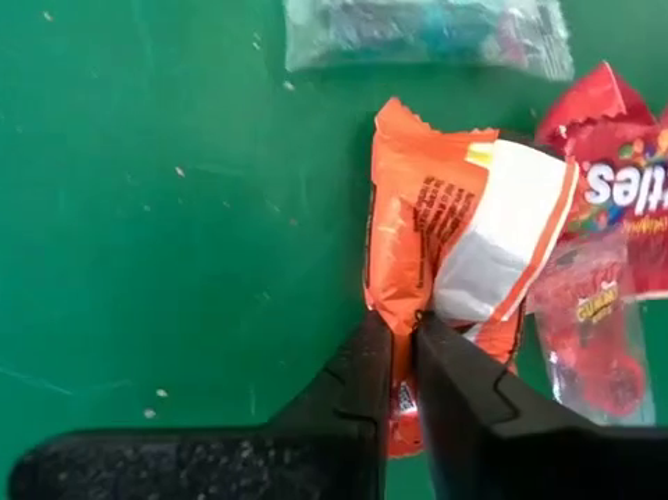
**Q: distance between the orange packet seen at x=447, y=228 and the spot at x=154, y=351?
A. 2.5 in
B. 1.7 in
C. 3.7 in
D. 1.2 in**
A. 2.5 in

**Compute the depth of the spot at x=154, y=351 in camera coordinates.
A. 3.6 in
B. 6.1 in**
A. 3.6 in

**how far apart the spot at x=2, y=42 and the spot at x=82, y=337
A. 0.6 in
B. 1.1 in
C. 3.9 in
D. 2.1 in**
D. 2.1 in

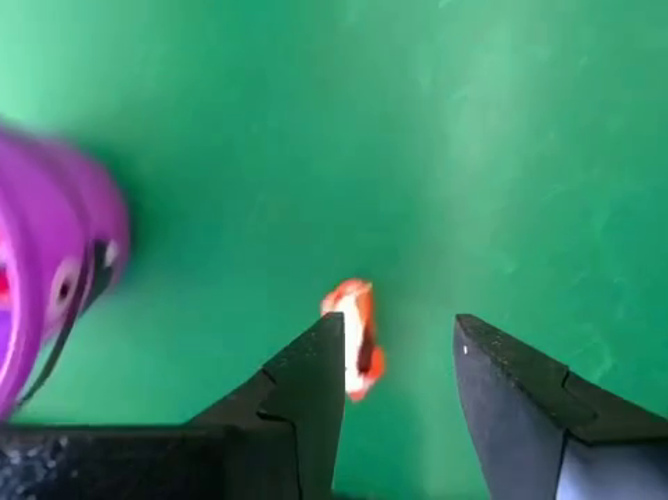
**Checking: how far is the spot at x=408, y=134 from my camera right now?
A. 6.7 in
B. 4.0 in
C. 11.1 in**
C. 11.1 in

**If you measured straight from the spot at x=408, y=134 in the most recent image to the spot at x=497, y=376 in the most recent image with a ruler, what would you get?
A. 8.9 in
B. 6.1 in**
A. 8.9 in

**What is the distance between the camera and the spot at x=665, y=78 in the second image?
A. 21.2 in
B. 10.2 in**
B. 10.2 in

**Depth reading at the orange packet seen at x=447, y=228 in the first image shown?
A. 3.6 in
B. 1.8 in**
A. 3.6 in

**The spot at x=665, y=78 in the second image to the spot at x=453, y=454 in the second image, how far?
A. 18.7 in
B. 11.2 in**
B. 11.2 in

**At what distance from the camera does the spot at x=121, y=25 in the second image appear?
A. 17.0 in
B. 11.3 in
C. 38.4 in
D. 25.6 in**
B. 11.3 in

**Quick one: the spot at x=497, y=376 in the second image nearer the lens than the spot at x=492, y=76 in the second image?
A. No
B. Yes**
B. Yes

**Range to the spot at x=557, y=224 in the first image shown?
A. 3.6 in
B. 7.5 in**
A. 3.6 in

